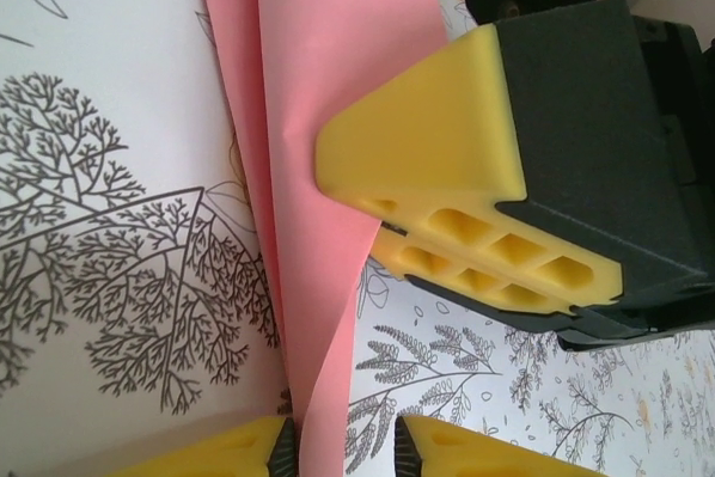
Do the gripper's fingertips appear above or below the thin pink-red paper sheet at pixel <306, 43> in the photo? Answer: below
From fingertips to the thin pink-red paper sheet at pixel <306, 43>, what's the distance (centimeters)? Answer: 8.3
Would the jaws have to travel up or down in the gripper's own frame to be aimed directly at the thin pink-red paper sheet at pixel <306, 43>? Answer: up
